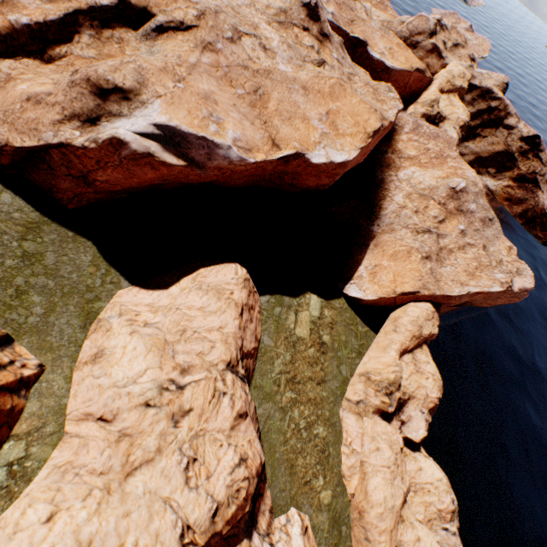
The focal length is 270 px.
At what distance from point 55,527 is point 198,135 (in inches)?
719

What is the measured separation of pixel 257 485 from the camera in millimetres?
14953

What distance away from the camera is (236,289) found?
707 inches

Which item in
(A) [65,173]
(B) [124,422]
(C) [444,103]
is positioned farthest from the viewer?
(C) [444,103]

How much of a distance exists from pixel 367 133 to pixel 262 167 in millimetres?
10218

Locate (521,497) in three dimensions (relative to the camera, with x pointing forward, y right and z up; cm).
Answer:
(2672, 2426, -2183)

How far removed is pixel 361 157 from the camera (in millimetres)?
24953

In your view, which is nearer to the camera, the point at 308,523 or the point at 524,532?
the point at 308,523

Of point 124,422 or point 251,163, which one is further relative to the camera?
point 251,163

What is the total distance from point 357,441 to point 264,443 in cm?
804

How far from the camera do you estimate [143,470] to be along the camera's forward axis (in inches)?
448

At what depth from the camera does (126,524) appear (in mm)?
10508

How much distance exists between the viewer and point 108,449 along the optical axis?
11227mm

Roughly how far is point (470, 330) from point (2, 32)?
49.0m

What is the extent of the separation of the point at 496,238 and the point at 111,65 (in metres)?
40.4

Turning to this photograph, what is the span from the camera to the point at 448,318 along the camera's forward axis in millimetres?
33969

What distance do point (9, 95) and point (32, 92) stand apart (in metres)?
1.27

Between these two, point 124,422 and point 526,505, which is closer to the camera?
point 124,422

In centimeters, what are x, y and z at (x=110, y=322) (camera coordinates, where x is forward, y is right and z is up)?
(1430, -852, -257)

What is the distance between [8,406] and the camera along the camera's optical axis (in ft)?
35.8

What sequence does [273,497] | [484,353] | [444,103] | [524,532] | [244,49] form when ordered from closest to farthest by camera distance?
1. [273,497]
2. [244,49]
3. [524,532]
4. [484,353]
5. [444,103]

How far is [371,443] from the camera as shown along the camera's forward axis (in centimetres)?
2023

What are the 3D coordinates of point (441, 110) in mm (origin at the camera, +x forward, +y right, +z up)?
(44719, 27460, 26622)
